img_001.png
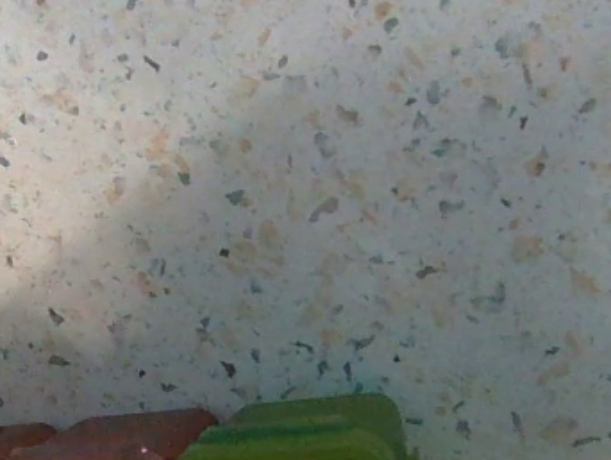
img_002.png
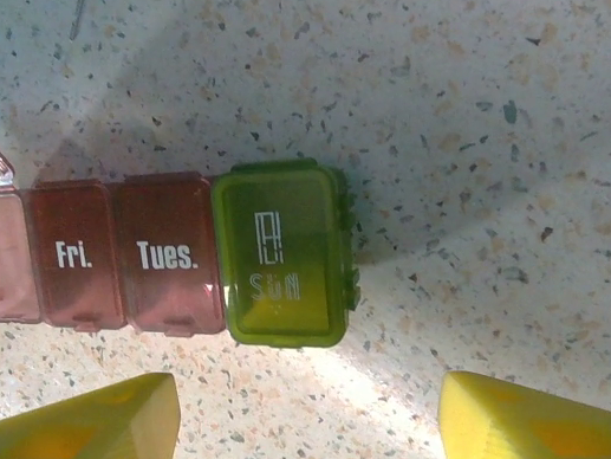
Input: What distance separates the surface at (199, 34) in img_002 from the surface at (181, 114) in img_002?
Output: 0.9 inches
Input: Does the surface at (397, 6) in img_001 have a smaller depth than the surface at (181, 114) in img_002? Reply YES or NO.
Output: YES
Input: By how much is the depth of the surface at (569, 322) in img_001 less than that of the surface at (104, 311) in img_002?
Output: 0.9 inches
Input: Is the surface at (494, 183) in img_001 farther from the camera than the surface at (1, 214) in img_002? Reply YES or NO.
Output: NO
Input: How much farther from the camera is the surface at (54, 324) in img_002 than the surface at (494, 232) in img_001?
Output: 1.2 inches
